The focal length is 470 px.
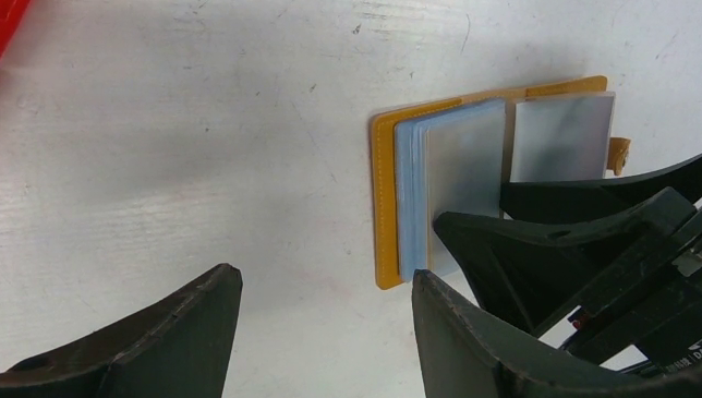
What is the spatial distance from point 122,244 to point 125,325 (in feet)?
0.412

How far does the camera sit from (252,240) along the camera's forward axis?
0.765ft

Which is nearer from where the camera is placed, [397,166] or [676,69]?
[397,166]

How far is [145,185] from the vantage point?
0.201 meters

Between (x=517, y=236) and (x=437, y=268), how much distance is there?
7.4 centimetres

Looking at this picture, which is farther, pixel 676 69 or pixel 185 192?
pixel 676 69

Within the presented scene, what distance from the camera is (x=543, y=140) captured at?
281 mm

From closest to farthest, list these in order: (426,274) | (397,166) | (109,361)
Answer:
(109,361), (426,274), (397,166)

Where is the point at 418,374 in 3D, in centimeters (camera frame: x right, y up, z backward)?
(4.7, -12.3, -32.4)

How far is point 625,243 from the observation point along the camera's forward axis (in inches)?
7.22

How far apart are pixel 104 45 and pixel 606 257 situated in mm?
212

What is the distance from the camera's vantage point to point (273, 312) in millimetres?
252

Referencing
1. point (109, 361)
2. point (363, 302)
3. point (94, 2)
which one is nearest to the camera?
point (109, 361)

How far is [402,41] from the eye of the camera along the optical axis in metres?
0.238

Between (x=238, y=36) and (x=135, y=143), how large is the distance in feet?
0.203

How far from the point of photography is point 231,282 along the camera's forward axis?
138 mm

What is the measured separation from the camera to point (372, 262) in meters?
0.273

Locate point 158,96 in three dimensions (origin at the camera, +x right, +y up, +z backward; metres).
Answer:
(-0.079, 0.042, -0.193)

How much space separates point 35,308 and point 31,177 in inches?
2.29

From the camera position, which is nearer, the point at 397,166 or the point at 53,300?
the point at 53,300

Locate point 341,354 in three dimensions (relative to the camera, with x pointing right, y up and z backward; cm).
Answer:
(-0.6, -9.6, -28.5)

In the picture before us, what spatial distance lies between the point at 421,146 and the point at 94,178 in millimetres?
152

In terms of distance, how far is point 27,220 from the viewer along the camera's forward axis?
0.184 meters
